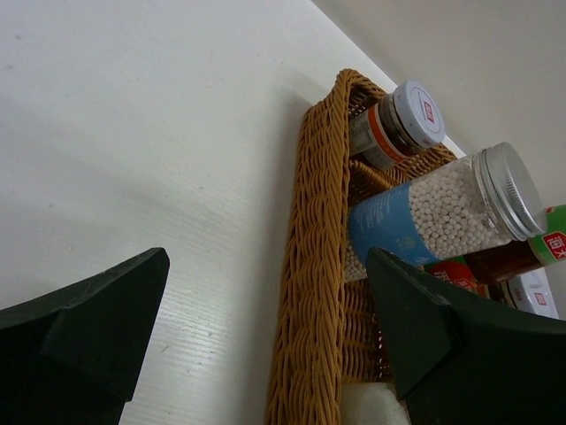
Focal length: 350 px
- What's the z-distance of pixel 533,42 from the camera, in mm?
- approx. 510 mm
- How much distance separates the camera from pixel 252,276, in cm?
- approx. 24.9 cm
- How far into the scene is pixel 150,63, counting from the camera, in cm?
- approx. 26.1 cm
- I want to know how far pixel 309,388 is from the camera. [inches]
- approx. 7.6 in
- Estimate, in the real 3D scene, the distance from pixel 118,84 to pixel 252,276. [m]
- approx. 0.164 m
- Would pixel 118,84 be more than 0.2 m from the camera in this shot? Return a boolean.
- true
